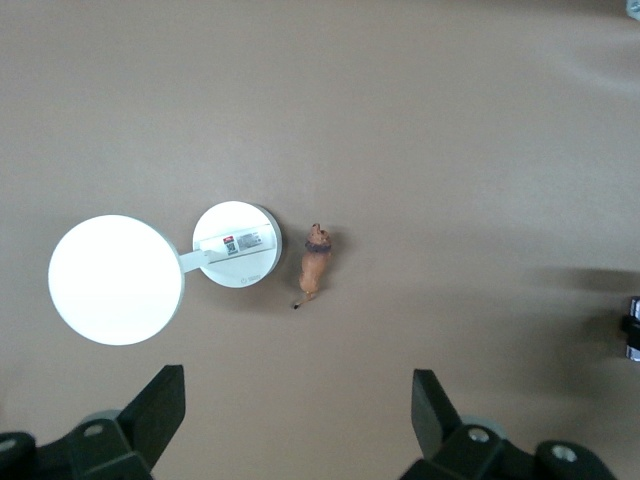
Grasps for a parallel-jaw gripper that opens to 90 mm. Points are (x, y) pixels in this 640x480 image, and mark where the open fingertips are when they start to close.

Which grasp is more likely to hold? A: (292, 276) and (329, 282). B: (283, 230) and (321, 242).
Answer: A

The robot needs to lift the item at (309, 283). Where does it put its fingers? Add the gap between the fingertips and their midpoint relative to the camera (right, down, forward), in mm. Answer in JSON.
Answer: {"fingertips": [[296, 254], [335, 264]], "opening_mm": 52, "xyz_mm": [-9, 20, 504]}

